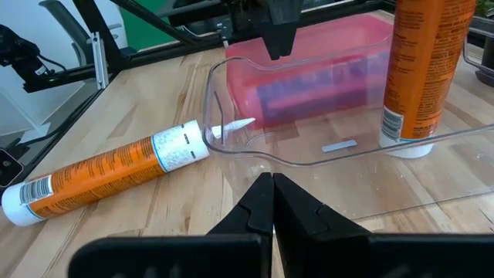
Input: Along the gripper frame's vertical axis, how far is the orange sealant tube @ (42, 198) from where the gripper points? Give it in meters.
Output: 0.090 m down
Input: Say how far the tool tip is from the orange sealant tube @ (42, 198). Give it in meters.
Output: around 0.271 m
